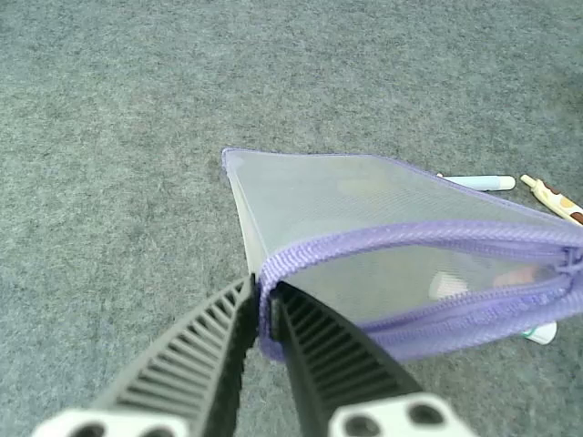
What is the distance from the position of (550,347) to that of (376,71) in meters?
0.260

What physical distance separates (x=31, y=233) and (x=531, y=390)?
13.80 inches

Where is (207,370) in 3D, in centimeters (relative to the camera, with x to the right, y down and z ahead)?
(-1.8, 3.3, 9.1)

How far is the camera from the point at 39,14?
363 mm

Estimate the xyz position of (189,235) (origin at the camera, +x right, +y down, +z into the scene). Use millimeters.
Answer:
(-71, 12, 291)

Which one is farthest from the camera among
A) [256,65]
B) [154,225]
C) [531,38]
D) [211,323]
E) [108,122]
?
[531,38]

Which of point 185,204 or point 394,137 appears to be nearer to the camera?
point 185,204

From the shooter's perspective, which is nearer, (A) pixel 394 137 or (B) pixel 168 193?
(B) pixel 168 193

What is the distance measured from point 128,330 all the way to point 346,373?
211 mm

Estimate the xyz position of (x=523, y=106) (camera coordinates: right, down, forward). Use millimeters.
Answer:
(212, -101, 373)

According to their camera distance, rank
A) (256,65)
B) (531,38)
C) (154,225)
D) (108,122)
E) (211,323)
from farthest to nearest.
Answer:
(531,38), (256,65), (108,122), (154,225), (211,323)

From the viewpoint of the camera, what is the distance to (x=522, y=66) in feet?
1.292

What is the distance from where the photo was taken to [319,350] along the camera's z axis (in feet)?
0.323

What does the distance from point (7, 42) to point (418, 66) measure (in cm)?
36.0

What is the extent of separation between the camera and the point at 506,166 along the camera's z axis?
1.130ft

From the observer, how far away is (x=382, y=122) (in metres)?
0.350

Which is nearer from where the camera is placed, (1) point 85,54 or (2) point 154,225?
(2) point 154,225

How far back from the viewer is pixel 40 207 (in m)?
0.290

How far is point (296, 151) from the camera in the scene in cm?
33.0

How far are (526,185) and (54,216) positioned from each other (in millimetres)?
363

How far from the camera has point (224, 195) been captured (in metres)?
0.307

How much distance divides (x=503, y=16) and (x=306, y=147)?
267mm

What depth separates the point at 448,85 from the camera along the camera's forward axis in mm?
375
